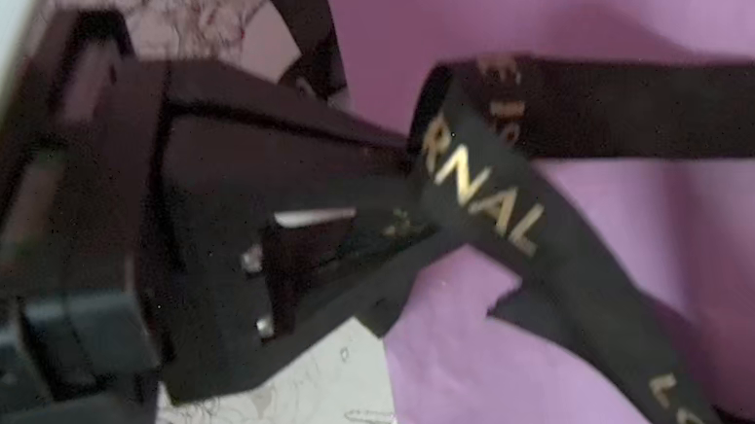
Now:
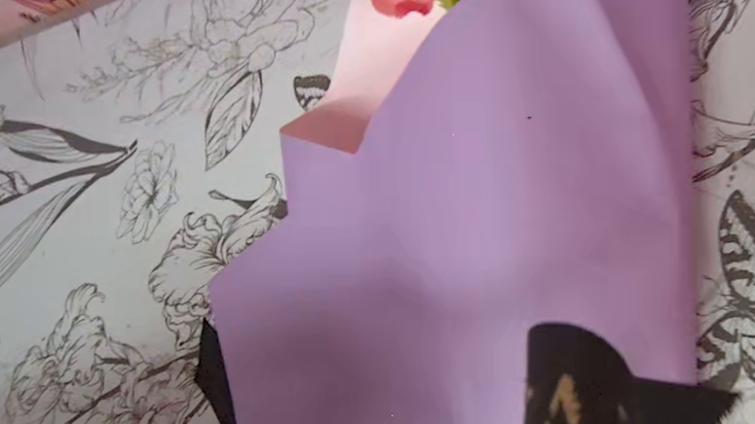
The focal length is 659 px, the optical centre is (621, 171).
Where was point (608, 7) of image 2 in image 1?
out of view
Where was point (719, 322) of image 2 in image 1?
out of view
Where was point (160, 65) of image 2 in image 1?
out of view
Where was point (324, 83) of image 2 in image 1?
out of view
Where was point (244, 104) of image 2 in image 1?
out of view
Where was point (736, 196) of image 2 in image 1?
out of view
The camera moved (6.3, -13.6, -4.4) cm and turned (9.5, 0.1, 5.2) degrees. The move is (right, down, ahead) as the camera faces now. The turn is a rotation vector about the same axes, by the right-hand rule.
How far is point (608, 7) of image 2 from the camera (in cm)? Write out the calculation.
In image 1: out of view, so can't triangulate
Depth by eye ≈ 27.8 cm
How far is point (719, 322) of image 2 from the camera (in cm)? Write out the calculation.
In image 1: out of view, so can't triangulate
Depth by eye ≈ 28.2 cm
